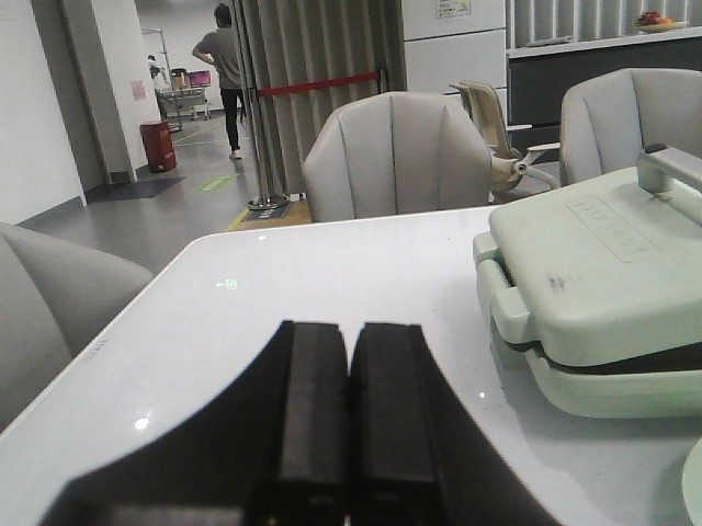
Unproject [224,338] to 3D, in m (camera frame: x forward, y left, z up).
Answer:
(0.579, 0.137, -0.107)

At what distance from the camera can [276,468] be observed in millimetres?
73

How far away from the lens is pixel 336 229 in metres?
0.899

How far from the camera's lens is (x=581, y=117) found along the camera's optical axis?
127.2 centimetres

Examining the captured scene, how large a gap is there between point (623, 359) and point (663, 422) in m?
0.080

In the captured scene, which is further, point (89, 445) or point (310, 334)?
point (89, 445)

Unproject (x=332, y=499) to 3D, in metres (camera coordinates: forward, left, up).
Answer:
(0.071, 0.003, -0.034)

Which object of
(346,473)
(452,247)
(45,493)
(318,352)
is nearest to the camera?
(346,473)

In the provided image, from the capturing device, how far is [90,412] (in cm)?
47.5

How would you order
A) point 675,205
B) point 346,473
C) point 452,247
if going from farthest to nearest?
point 452,247 > point 675,205 > point 346,473

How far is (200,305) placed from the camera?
66.6 centimetres

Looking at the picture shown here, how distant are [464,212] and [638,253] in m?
0.532

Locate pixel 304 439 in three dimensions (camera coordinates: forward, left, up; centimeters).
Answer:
(7.9, 0.7, -3.0)

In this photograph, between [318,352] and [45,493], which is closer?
[318,352]

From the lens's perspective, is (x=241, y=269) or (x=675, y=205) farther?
(x=241, y=269)

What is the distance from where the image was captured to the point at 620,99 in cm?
130.9

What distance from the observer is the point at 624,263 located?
0.376 m

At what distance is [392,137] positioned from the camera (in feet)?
4.783

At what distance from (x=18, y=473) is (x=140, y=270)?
40.7 cm

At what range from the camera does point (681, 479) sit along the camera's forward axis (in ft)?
1.091

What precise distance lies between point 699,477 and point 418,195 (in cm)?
117.1

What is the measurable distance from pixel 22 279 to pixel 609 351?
2.158ft

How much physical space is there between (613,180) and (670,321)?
0.730 feet
